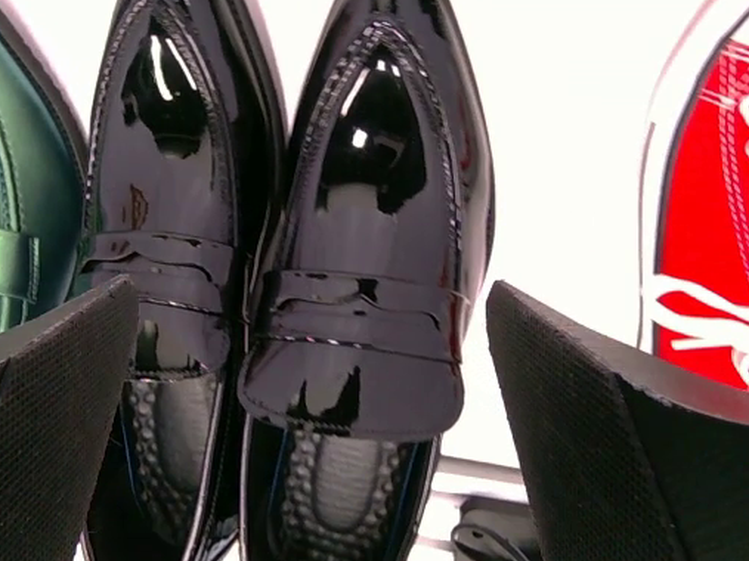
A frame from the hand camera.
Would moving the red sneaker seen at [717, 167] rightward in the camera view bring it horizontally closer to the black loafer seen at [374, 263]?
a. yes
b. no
b

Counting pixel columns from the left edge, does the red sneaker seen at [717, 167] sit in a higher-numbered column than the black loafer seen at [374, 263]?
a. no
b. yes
b

